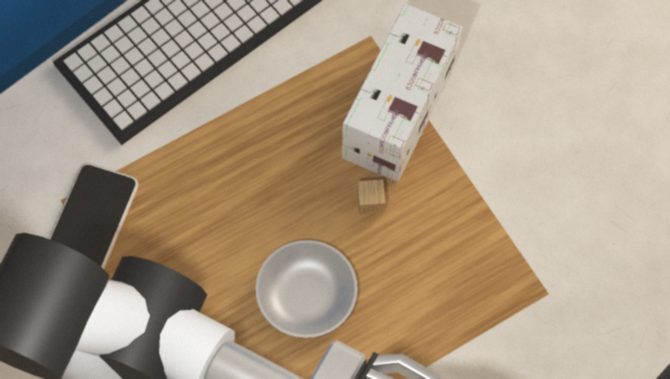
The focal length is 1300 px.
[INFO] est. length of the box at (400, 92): 0.6ft
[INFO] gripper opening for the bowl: 0.3ft
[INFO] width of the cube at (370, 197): 0.1ft
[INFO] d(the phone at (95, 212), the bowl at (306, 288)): 0.8ft
